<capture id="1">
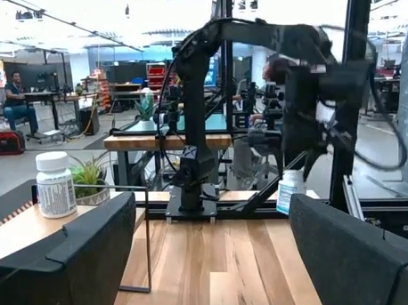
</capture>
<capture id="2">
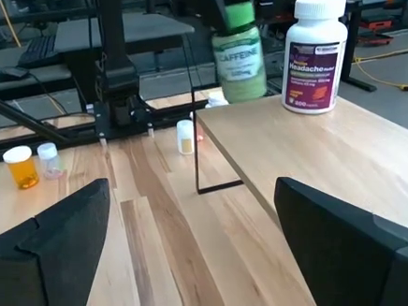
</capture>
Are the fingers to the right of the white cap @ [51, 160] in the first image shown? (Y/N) Y.
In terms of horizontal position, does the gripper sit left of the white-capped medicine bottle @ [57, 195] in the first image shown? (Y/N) N.
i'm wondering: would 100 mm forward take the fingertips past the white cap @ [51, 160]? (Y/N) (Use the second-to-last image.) N.
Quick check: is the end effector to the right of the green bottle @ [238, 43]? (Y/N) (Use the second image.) N.
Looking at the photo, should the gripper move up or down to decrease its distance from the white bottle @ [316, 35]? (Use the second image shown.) Up.
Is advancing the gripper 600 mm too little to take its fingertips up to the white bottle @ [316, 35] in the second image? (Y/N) N.
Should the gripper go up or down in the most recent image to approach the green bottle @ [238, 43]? Up.
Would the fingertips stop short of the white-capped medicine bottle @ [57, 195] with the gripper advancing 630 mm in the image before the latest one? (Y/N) N.
